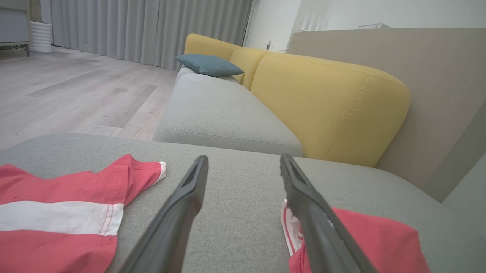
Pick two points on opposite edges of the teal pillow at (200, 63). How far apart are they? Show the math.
Actual size ≈ 65.3 cm
Edges: (175, 58), (243, 72)
Size in pixels = sqrt((243 - 175)^2 + (72 - 58)^2) = 69 px
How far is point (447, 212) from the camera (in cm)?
47.8
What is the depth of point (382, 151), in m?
0.765
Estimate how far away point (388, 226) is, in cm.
22.4
